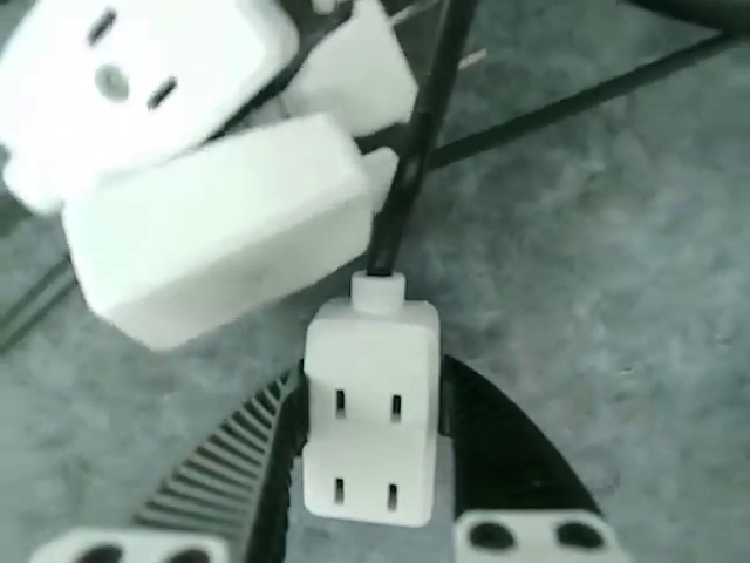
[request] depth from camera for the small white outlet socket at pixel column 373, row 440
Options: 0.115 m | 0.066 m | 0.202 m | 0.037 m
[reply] 0.115 m
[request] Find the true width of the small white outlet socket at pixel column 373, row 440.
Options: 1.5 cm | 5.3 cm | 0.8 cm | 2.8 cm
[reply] 2.8 cm
